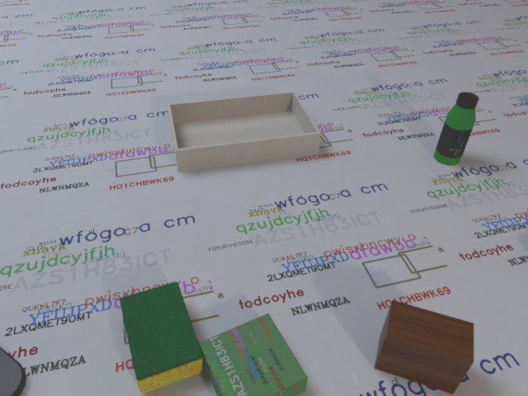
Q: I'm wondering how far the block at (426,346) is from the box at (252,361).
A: 164 mm
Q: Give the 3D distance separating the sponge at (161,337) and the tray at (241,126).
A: 449 mm
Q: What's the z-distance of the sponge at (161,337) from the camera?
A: 453 mm
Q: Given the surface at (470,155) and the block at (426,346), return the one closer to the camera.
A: the block at (426,346)
